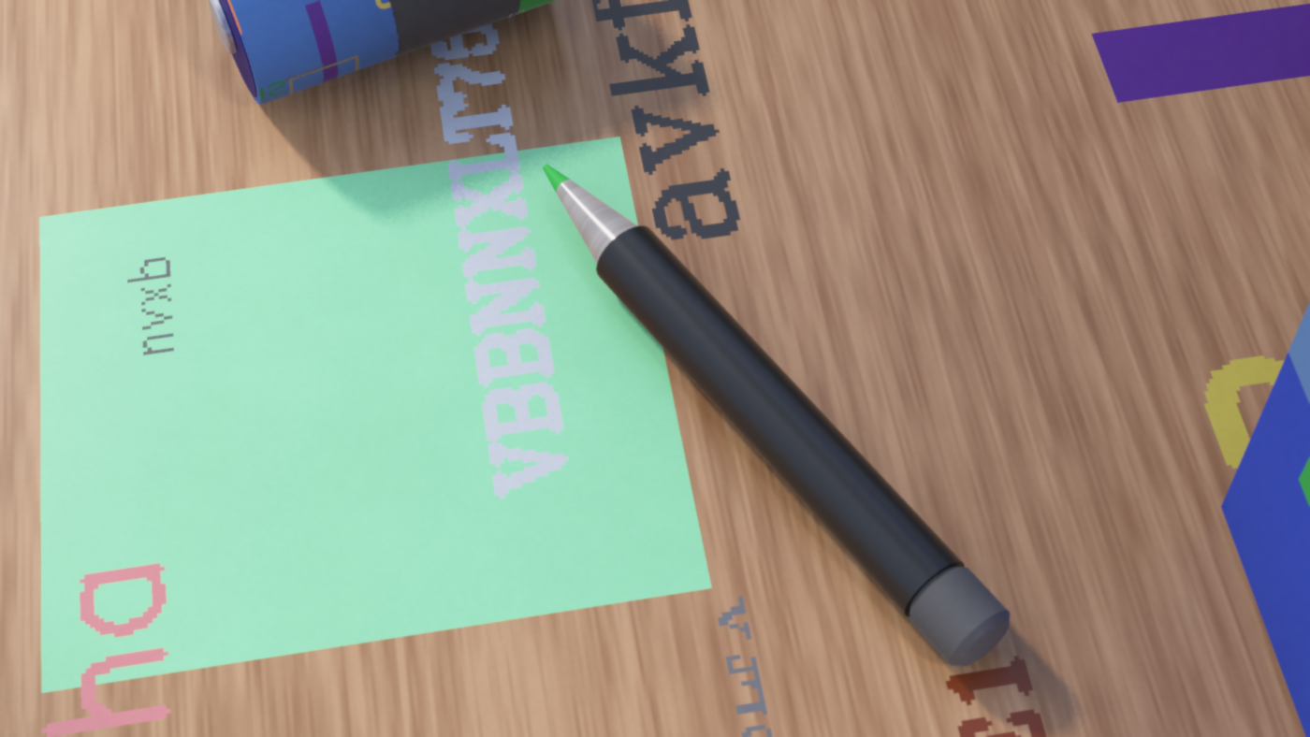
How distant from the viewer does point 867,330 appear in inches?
11.52

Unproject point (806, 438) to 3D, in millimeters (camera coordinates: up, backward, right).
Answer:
(-9, -271, 20)

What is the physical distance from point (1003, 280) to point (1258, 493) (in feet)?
0.174

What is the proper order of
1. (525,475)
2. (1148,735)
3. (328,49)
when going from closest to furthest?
(1148,735), (525,475), (328,49)

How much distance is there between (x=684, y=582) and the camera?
0.889 feet

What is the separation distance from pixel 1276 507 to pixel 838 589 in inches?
2.21

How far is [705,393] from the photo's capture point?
282mm

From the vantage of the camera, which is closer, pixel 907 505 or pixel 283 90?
pixel 907 505

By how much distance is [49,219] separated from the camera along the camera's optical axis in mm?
306

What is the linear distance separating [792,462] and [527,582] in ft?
0.125

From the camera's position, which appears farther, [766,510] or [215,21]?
[215,21]

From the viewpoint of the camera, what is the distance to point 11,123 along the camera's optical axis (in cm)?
31.6

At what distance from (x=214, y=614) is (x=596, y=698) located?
5.2 centimetres

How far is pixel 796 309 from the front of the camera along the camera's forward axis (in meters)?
0.295

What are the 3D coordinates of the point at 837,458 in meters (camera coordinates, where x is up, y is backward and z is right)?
(-0.012, -0.269, 0.024)

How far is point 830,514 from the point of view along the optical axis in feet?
0.880

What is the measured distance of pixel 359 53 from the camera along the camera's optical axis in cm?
30.8
